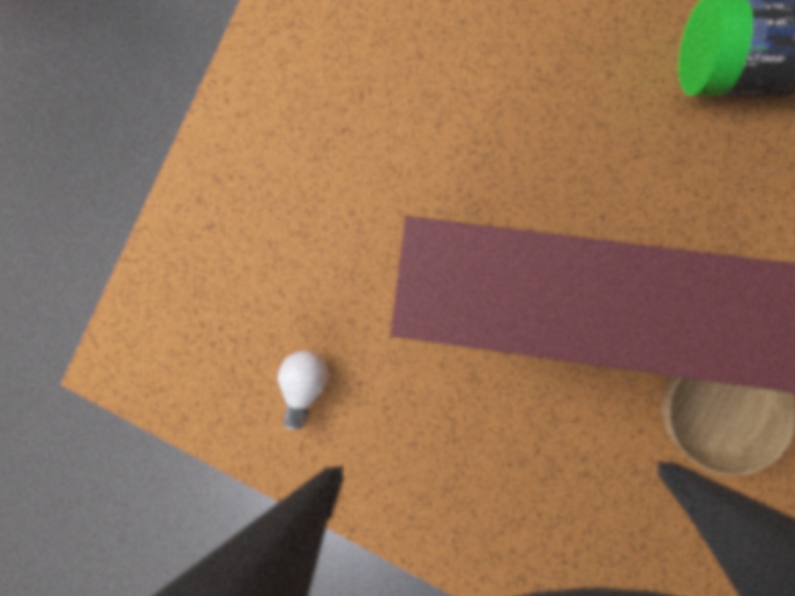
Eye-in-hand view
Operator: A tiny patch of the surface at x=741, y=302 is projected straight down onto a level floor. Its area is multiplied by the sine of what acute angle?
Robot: 90 degrees
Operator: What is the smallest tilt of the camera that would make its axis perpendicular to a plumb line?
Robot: 81 degrees
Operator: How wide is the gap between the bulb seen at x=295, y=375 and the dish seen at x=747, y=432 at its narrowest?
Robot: 19.9 centimeters
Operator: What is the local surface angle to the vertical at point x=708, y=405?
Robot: 90 degrees
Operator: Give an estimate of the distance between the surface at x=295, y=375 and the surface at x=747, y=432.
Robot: 27.0 centimeters
